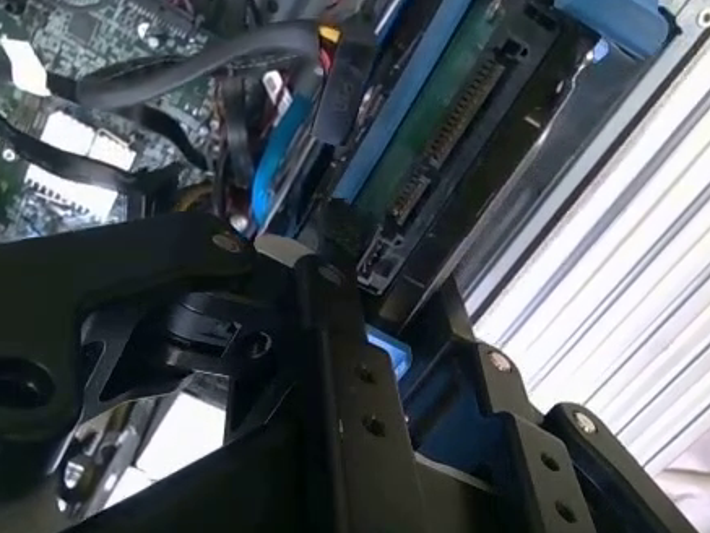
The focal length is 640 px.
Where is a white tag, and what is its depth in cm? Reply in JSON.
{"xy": [28, 70], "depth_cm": 21.3}
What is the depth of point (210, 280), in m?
0.098
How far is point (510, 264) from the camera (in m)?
0.204
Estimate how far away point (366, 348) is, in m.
0.098
